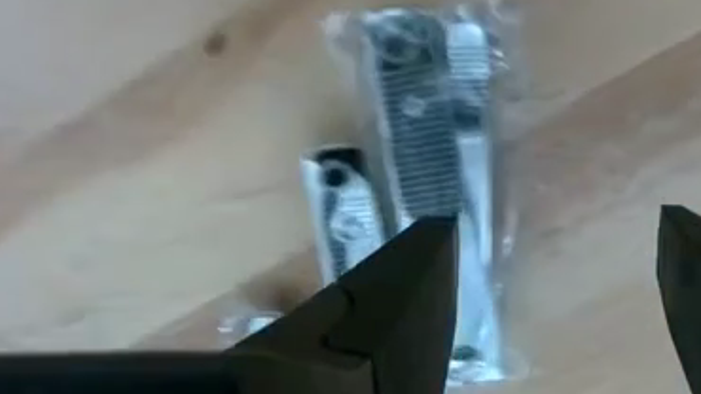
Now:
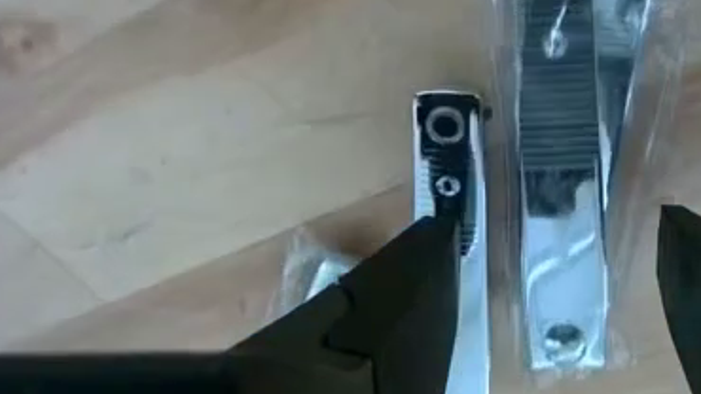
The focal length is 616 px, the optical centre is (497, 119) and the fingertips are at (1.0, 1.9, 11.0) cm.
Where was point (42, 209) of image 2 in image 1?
out of view
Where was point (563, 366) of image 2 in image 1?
[465, 383]
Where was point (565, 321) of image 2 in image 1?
[464, 342]
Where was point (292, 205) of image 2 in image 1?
[220, 273]
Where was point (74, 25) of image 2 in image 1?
[9, 137]
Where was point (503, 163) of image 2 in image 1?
[386, 211]
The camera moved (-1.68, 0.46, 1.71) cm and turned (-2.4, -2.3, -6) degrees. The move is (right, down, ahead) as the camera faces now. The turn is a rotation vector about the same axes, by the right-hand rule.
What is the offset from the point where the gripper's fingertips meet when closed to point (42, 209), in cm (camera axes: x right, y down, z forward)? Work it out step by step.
In image 1: out of view, so can't triangulate
Depth ≈ 11.9 cm
Right of the camera = (x − centre x) × depth / focal length = (42 − 497) × 11.9 / 616 = -8.8 cm
Down from the camera = (y − centre y) × depth / focal length = (209 − 119) × 11.9 / 616 = 1.7 cm
From the fingertips = (right, down, depth) − fingertips = (-8.8, 1.7, 11.9) − (1.0, 1.9, 11.0) = (-9.8, -0.2, 0.9) cm
Between the fingers? no
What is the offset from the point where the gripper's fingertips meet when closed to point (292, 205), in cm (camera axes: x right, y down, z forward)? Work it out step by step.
In image 1: (220, 273)
Lens distortion: small
With the camera's turn undone = (220, 273) rotated by (2.4, 2.3, 6) degrees = (239, 216)
Disparity in x = 239 − 292 = -53 px
Pixels from centre = 239 − 497 = -258 px
Depth = (focal length × move right − pixels from centre × move ahead) / disparity = (616 × (-1.68) − (-258) × 1.71) / (-53) = (-1034.88 − (-441.18)) / (-53) = -593.7 / (-53) = 11.2 cm
Right of the camera = (x − centre x) × depth / focal length = (292 − 497) × 11.2 / 616 = -3.7 cm
Down from the camera = (y − centre y) × depth / focal length = (205 − 119) × 11.2 / 616 = 1.6 cm
From the fingertips = (right, down, depth) − fingertips = (-3.7, 1.6, 11.2) − (1.0, 1.9, 11.0) = (-4.7, -0.3, 0.2) cm
Between the fingers? maybe
